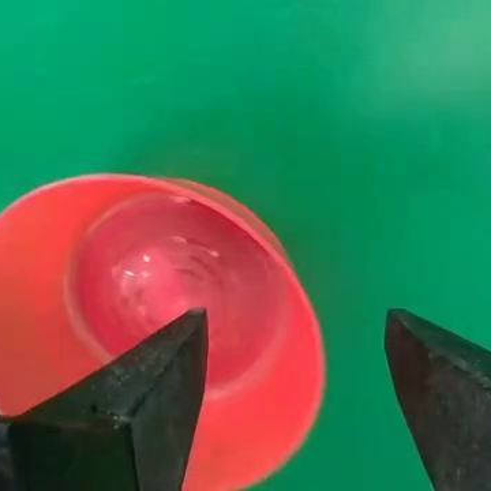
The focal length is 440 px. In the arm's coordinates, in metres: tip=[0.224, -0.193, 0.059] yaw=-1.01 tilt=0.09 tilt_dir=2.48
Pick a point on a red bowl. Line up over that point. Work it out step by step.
Red bowl: pixel (145, 295)
Spot straight below the gripper: (299, 238)
Error right in the image ≈ -0.061 m
Error up in the image ≈ -0.023 m
Image right, in the arm's axes = (cos(yaw), sin(yaw)) = (cos(-1.01), sin(-1.01)) = (0.532, -0.847)
Image up, in the arm's axes = (-sin(yaw), cos(yaw)) = (0.847, 0.532)
Move = error right × image right + error up × image up = -0.061 × (0.532, -0.847) + (-0.023) × (0.847, 0.532) = (-0.052, 0.039) m
Goal = tip + move = (0.224, -0.193) + (-0.052, 0.039) = (0.172, -0.154) m
Length of the move = √((-0.052)² + 0.039²) = 0.065 m
Lined up already (within 0.02 m)? 0.065 ≥ 0.02, so no
